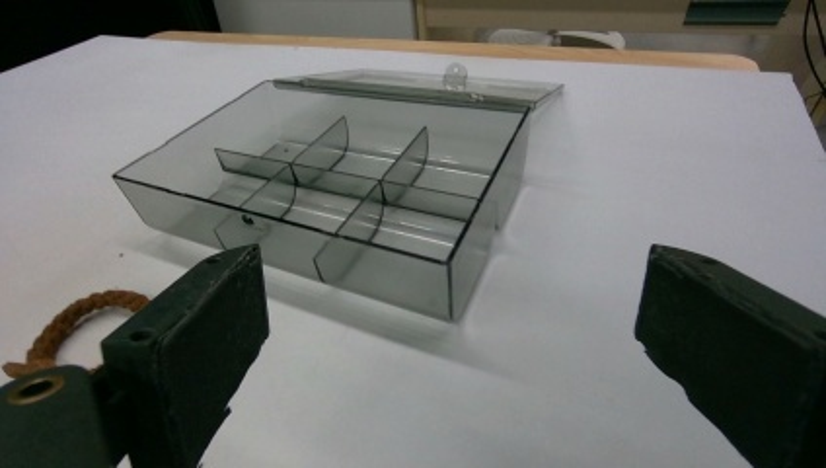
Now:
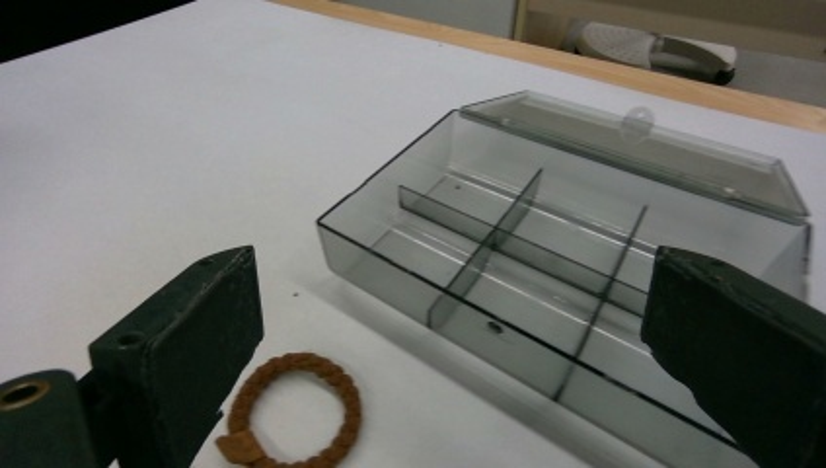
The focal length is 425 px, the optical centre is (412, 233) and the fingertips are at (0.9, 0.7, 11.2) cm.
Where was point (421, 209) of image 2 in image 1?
[250, 169]
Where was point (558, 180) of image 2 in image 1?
[363, 127]
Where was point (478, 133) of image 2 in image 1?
[298, 101]
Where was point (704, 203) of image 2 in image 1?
[460, 113]
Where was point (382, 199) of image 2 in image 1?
[200, 163]
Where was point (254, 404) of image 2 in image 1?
[63, 342]
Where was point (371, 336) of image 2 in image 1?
[183, 271]
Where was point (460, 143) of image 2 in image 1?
[283, 111]
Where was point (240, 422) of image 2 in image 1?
[39, 354]
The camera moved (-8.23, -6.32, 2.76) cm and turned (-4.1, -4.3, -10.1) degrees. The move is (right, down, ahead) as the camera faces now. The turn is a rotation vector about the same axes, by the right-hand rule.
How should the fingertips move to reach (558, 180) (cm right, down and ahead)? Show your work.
Match in image 1: (363, 127)
Lens distortion: small
With the camera's turn undone = (363, 127) rotated by (4.1, 4.3, 10.1) degrees = (417, 90)
Shift in x = 417 − 558 = -141 px
Pixels from centre = 417 − 412 = 5 px
Depth = (focal length × move right − pixels from centre × move ahead) ÷ shift = (425 × (-8.23) − 5 × 2.76) ÷ (-141) = (-3497.75 − 13.8) ÷ (-141) = -3511.55 ÷ (-141) = 24.9 cm
Right of the camera = (x − centre x) × depth ÷ focal length = (558 − 412) × 24.9 ÷ 425 = 8.6 cm
Down from the camera = (y − centre y) × depth ÷ focal length = (180 − 233) × 24.9 ÷ 425 = -3.1 cm
Offset = (right, down, depth) − fingertips = (8.6, -3.1, 24.9) − (0.9, 0.7, 11.2) = (7.7, -3.8, 13.7) cm
Between the fingers? no
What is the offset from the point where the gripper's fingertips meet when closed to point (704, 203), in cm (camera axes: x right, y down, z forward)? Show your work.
Match in image 1: (460, 113)
Lens distortion: small
With the camera's turn undone = (460, 113) rotated by (4.1, 4.3, 10.1) degrees = (518, 91)
Shift in x = 518 − 704 = -186 px
Pixels from centre = 518 − 412 = 106 px
Depth = (focal length × move right − pixels from centre × move ahead) ÷ shift = (425 × (-8.23) − 106 × 2.76) ÷ (-186) = (-3497.75 − 292.56) ÷ (-186) = -3790.31 ÷ (-186) = 20.4 cm
Right of the camera ≈ 14.2 cm
Down from the camera ≈ -1.4 cm
Offset = (right, down, depth) − fingertips = (14.2, -1.4, 20.4) − (0.9, 0.7, 11.2) = (13.3, -2.1, 9.2) cm
Between the fingers? no
